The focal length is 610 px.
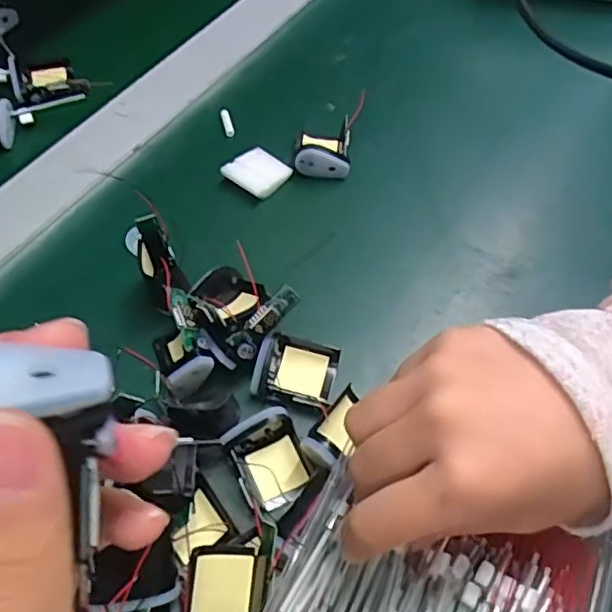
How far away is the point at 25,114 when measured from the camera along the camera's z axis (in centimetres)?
43.1

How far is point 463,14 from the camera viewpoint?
1.755ft

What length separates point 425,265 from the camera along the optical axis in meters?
0.37

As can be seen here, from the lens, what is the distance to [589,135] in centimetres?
52.4

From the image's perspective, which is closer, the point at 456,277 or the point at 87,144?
the point at 456,277

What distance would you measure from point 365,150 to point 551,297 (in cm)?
15.7

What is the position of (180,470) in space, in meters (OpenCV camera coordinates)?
(-0.059, 0.077, 0.285)

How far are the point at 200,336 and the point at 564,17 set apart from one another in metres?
0.44

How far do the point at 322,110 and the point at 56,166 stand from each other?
19.0cm

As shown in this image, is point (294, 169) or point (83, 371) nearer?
point (83, 371)

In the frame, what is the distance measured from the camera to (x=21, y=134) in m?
0.44

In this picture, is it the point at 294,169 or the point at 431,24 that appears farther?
the point at 431,24

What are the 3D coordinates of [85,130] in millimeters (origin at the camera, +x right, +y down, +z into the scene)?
(-156, -124, 430)

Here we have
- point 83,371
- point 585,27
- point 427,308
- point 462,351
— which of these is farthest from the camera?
point 585,27

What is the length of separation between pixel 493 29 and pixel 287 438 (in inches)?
16.76

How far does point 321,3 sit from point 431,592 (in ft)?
1.53

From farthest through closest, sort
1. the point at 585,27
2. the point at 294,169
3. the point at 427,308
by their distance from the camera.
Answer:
1. the point at 585,27
2. the point at 294,169
3. the point at 427,308

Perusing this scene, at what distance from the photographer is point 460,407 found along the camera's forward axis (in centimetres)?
19.3

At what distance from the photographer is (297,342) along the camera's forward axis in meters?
0.33

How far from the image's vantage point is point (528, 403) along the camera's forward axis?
0.19m

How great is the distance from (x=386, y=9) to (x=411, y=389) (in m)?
0.43

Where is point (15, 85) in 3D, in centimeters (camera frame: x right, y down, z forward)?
(-21.4, -16.2, 44.6)

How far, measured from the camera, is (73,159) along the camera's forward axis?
1.359ft
